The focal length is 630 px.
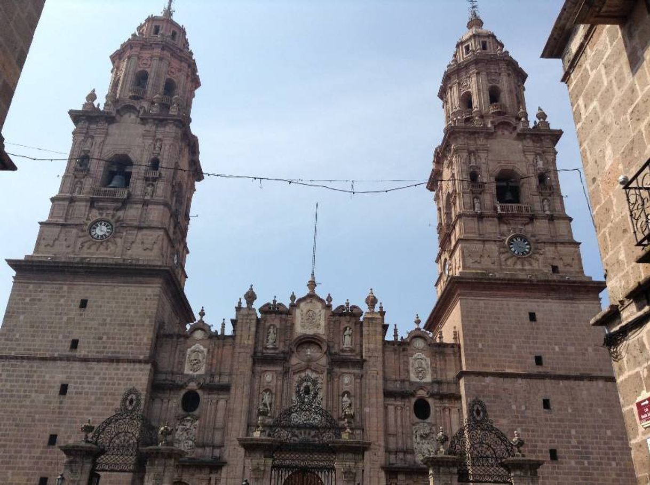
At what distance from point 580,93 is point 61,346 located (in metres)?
21.2

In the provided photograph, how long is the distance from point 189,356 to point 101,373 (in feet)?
11.4

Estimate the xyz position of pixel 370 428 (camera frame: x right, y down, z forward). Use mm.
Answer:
(1716, 7088, 24000)

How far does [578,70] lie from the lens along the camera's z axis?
10.4 m

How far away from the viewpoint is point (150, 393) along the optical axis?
2428 cm

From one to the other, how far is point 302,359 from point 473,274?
7963 millimetres

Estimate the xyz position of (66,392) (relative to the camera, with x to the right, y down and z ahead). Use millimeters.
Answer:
(-9641, 5591, 23516)

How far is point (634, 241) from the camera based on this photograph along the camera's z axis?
8.36m

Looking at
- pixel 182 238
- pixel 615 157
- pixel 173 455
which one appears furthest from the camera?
pixel 182 238

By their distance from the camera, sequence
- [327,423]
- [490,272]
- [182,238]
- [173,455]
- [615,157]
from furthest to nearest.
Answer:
[182,238] > [490,272] > [327,423] > [173,455] > [615,157]

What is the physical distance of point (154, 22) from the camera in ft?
117

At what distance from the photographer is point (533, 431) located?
2322 centimetres

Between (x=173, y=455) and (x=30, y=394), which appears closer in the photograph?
(x=173, y=455)

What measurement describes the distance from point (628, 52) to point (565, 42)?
1.99 m

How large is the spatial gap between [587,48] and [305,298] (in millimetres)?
18520

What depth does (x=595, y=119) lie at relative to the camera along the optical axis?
9.70 m

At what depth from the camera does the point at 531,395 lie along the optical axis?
24.0 meters

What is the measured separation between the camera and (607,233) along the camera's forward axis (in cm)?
902

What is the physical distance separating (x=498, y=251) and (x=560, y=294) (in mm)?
3074

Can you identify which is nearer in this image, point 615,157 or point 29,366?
point 615,157

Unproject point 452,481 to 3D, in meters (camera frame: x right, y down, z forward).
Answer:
(3.27, 6.12, 16.16)

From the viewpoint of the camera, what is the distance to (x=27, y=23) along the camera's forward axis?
954 cm
